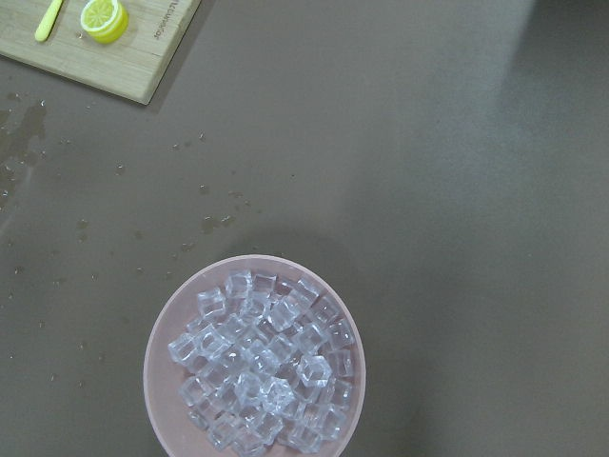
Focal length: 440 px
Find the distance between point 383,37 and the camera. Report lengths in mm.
528mm from the camera.
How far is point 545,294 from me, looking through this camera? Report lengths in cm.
42.4cm.
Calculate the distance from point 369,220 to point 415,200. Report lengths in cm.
Straight line: 5.3cm.
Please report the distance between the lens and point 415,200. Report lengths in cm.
That's 47.4cm.
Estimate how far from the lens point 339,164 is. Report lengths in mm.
The camera is 503mm from point 339,164.
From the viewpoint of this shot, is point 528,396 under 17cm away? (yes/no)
no
